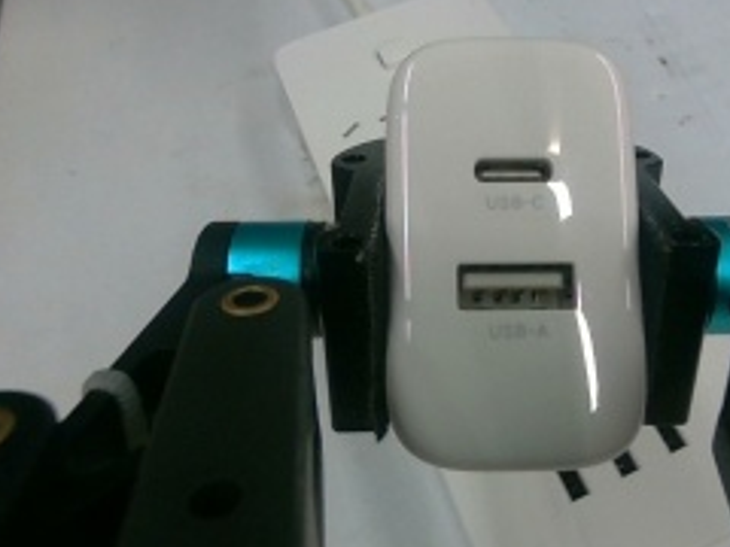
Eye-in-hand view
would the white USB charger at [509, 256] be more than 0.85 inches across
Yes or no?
Yes
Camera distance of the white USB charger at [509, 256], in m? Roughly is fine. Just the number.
0.09
